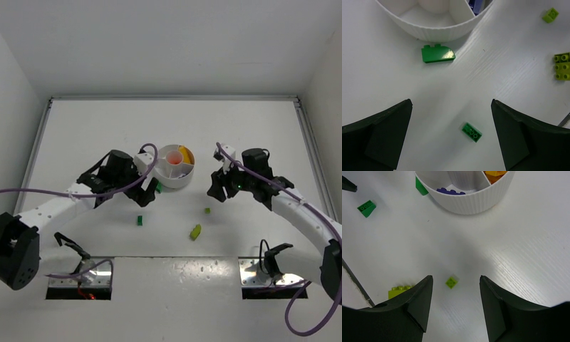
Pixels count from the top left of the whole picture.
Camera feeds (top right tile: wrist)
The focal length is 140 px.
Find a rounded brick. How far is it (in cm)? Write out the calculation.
Location: (437, 54)
Edges: (422, 54), (453, 51)
Span in pixels = √((453 − 422)² + (54 − 51)²) = 31 px
Physical span ≈ 4.5 cm
Distance from the camera = focal length × physical span / span in pixels = 140 × 4.5 / 31 = 20.3 cm
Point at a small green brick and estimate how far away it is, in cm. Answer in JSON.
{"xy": [471, 132], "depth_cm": 23.6}
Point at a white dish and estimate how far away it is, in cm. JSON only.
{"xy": [438, 34], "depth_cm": 16.0}
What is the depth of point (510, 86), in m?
0.246
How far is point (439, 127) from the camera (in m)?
0.238
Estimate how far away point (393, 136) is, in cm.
10.8
